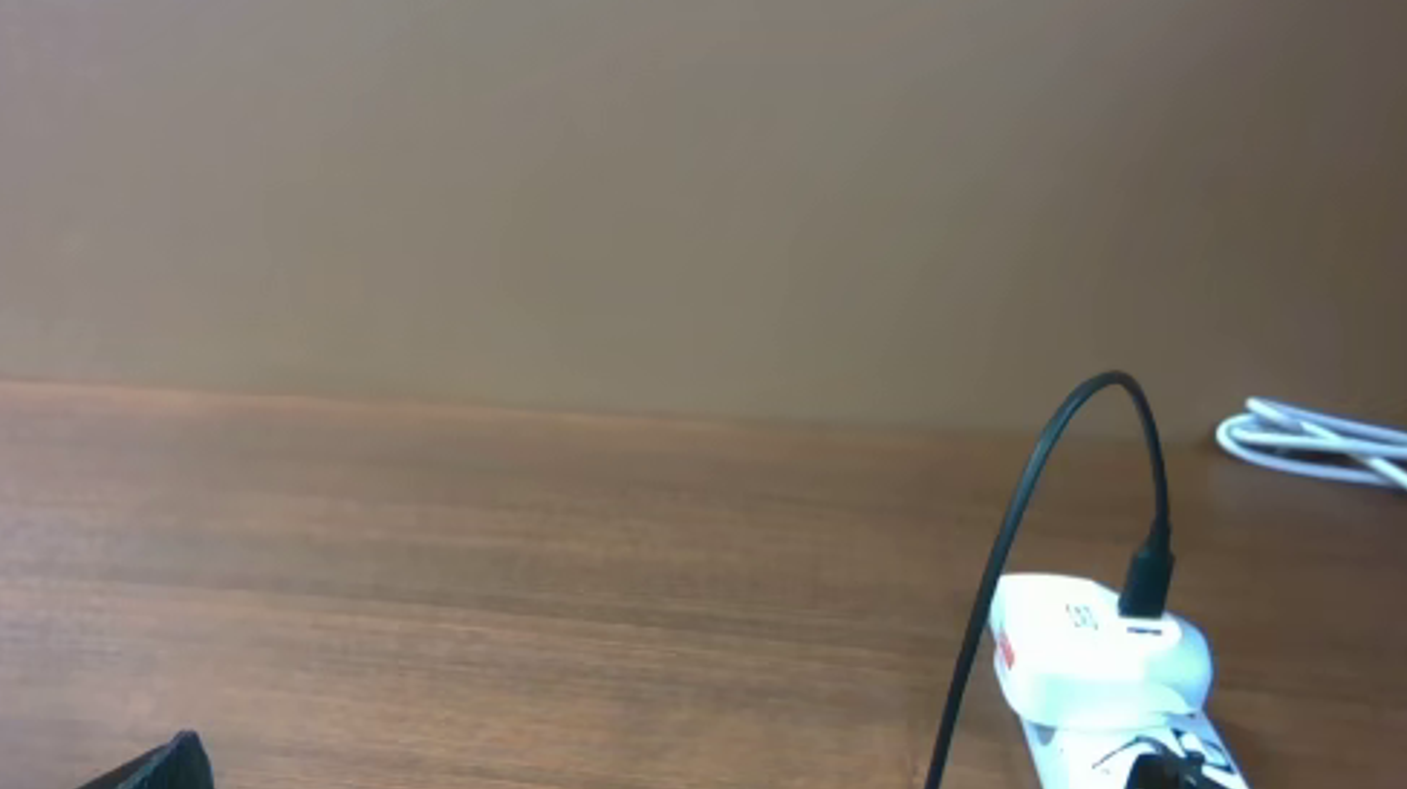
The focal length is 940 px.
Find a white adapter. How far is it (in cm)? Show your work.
Pixel: (1102, 671)
Edge pixels: (1042, 784), (1211, 725)
Size in pixels = sqrt((1211 - 1042)^2 + (784 - 725)^2) = 179 px
Actual size ≈ 6.5 cm
Depth = focal length * actual size / size in pixels = 940 * 6.5 / 179 = 34.1 cm
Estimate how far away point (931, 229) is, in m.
0.580
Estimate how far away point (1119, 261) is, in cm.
58.1
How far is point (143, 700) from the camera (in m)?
0.376
